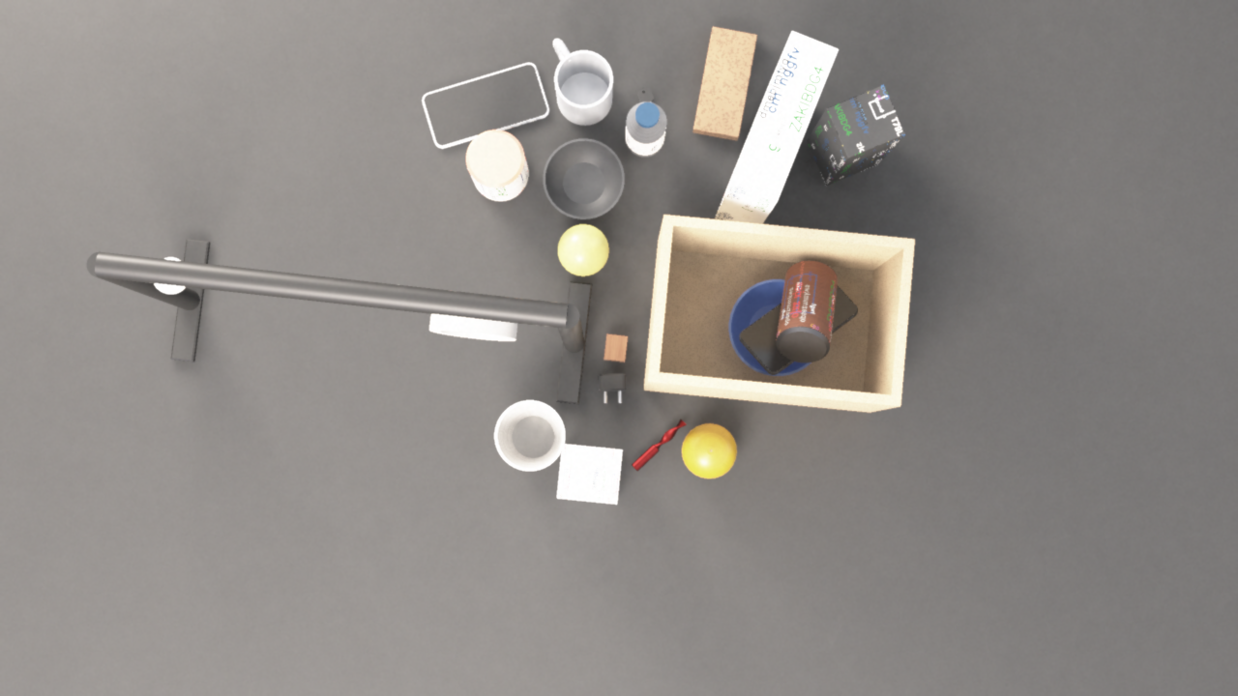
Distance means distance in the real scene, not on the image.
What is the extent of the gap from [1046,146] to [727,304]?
0.477m

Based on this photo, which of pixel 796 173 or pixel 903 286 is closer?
pixel 903 286

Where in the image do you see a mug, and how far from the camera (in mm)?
[582,85], 2131 mm

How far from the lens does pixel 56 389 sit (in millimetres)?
2100

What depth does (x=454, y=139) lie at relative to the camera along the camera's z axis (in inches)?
83.46

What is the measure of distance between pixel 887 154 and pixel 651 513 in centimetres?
55.9

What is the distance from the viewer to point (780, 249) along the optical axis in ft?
6.606

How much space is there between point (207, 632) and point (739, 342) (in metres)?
0.790

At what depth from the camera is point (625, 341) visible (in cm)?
208.9

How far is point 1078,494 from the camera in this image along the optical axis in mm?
2100

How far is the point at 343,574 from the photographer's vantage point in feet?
6.842

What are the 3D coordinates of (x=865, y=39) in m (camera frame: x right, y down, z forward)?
(0.330, -0.415, 2.142)

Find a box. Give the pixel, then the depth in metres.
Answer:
(777, 130), 1.853 metres

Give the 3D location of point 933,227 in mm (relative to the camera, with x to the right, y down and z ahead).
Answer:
(419, -160, 2124)

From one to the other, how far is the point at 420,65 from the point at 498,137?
199 millimetres

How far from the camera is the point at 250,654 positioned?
2.077 meters

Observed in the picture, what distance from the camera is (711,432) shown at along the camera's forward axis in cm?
204.4

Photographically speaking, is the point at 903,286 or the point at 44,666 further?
the point at 44,666
